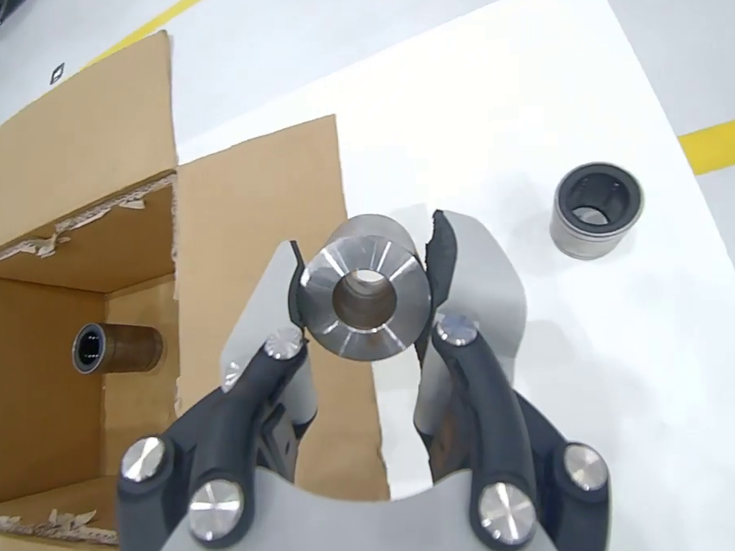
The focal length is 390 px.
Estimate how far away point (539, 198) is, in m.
0.324
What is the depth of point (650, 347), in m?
0.266
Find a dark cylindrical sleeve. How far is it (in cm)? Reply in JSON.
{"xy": [114, 348], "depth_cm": 37.6}
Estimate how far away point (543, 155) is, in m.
0.330
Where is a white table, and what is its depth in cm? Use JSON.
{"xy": [682, 399], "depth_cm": 25.1}
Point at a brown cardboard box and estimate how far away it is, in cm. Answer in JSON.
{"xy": [67, 156], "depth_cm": 30.7}
